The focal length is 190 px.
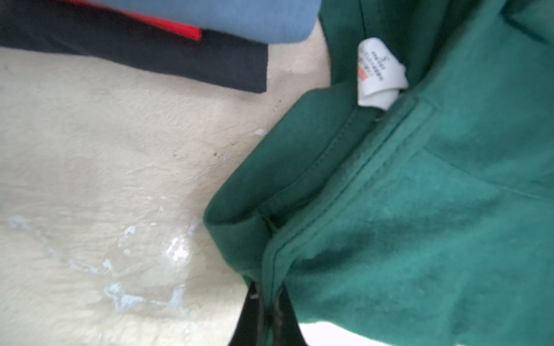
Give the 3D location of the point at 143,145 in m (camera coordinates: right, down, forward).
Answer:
(-0.057, -0.010, 0.090)

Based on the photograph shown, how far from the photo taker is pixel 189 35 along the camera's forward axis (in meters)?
0.07

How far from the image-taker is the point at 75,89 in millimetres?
84

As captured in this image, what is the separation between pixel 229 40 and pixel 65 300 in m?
0.13

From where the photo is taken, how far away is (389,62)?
0.08 meters

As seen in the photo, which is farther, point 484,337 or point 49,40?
point 484,337

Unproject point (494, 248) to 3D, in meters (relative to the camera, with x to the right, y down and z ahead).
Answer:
(0.113, 0.038, 0.096)

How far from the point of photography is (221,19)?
6.3 cm

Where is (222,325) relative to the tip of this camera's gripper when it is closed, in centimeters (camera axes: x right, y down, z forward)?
(-2.3, 2.7, 0.8)

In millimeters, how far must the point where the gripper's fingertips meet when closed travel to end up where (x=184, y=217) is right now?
48

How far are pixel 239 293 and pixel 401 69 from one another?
122 millimetres

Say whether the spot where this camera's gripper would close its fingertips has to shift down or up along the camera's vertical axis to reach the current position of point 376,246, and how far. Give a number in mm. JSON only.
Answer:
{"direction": "up", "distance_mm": 18}

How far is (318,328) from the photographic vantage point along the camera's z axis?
0.352 ft

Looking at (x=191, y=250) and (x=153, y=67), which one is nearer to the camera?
(x=153, y=67)

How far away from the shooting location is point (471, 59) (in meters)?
0.07

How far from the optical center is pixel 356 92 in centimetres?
8.9

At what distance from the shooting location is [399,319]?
93mm

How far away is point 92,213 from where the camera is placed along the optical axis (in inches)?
3.53

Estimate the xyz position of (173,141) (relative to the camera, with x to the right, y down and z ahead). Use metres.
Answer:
(-0.044, -0.011, 0.091)

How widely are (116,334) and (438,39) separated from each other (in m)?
0.19

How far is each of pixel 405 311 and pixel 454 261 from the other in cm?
3.3

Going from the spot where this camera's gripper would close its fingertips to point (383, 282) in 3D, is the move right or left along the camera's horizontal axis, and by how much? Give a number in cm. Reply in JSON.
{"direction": "right", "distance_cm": 5.5}

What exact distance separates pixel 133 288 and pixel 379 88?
0.461ft
